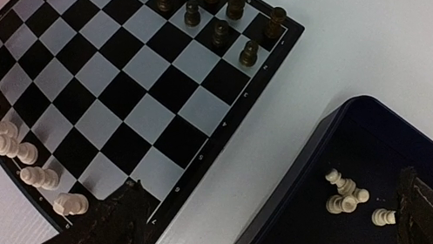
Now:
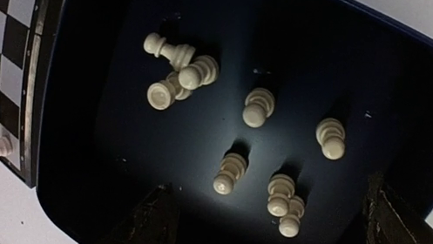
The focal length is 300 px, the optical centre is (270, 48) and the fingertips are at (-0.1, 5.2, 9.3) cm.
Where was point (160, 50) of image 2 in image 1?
[336, 180]
